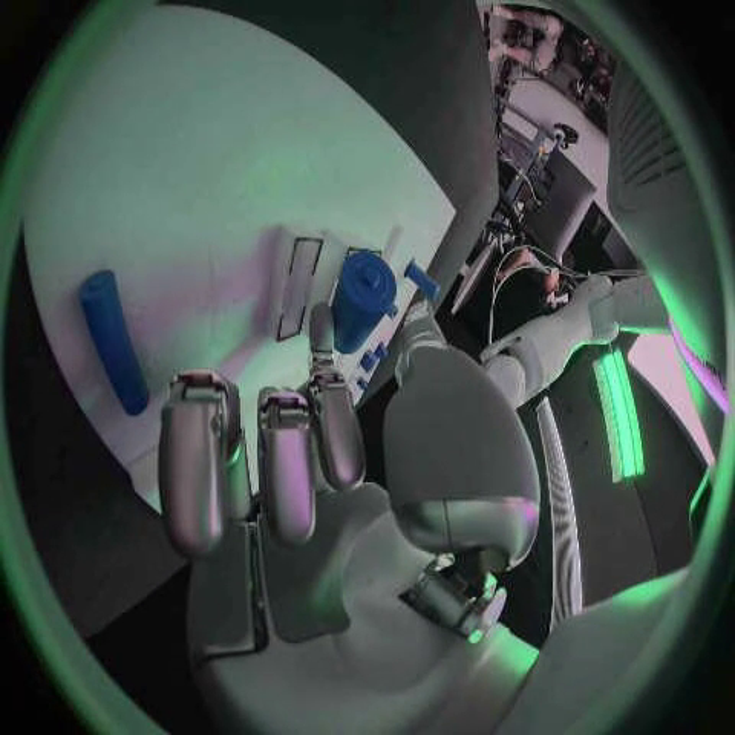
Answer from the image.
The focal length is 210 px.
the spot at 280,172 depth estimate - 3 inches
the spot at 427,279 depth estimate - 9 inches
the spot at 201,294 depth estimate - 3 inches
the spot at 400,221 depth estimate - 7 inches
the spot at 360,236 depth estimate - 5 inches
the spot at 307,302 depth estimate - 5 inches
